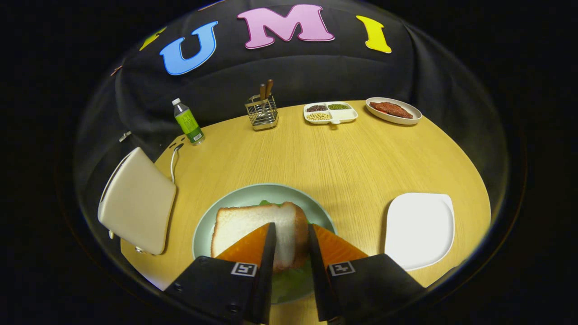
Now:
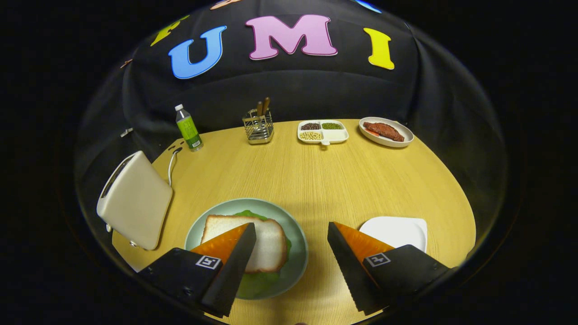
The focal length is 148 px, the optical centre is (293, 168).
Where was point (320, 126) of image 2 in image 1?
[327, 107]
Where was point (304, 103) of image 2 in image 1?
[306, 87]
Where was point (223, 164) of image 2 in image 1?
[228, 153]
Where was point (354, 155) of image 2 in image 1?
[367, 133]
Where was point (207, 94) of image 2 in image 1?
[205, 87]
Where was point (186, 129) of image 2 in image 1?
[185, 123]
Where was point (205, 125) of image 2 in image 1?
[206, 119]
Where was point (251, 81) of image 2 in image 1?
[249, 69]
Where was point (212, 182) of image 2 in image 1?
[218, 172]
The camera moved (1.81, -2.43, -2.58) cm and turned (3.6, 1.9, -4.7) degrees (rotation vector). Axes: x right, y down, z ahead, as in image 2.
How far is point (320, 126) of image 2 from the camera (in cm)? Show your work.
In image 1: (327, 107)
Lens distortion: too large to triangulate
Depth ≈ 46.5 cm
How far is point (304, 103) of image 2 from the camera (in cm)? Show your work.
In image 1: (306, 87)
Lens distortion: too large to triangulate
Depth ≈ 55.9 cm
